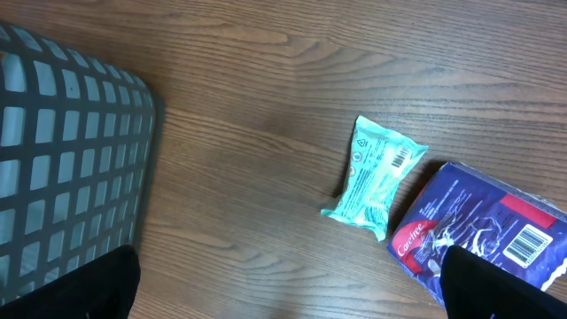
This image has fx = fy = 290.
**Question:** distance gripper fingertips→the teal packet @ (386, 154)? No need to be exact.
**Answer:** ~26 cm.

**Question:** distance gripper fingertips→the purple pack @ (473, 213)? No need to be exact.
**Answer:** ~24 cm.

